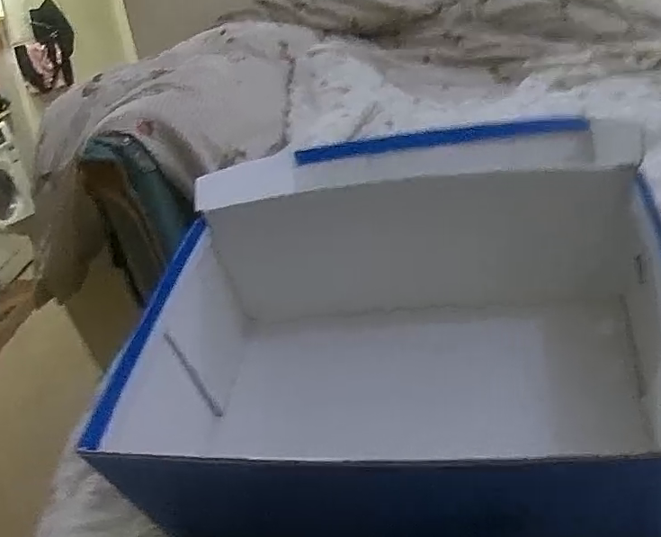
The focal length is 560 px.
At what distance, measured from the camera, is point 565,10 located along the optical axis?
50.50 inches

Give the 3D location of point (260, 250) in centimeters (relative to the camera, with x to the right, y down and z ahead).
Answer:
(-5.7, -1.6, 45.0)

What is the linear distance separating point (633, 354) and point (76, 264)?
78.4cm

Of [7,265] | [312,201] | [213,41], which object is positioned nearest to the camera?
[312,201]

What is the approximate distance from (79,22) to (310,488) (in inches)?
152.54

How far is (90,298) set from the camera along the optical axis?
1.084m

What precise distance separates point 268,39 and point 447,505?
4.009 ft

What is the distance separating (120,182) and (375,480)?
1.916 feet

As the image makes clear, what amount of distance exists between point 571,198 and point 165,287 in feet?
0.947

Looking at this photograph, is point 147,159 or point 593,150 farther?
point 147,159

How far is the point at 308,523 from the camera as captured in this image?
0.274 m

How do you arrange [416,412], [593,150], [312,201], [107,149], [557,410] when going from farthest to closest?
1. [107,149]
2. [593,150]
3. [312,201]
4. [416,412]
5. [557,410]

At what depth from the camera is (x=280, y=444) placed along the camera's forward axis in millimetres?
386

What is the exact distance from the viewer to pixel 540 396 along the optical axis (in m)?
0.350

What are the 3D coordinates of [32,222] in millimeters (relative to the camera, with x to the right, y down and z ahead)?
(-612, -127, 1021)

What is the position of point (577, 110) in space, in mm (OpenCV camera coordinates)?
(430, -313, 925)

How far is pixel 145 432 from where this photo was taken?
33.2 cm

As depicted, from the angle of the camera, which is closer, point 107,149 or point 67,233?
point 107,149

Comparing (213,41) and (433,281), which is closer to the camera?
(433,281)

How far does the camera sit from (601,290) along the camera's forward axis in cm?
40.0

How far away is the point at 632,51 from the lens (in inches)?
40.57

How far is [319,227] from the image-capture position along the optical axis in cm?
42.7

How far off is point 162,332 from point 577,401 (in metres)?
0.287
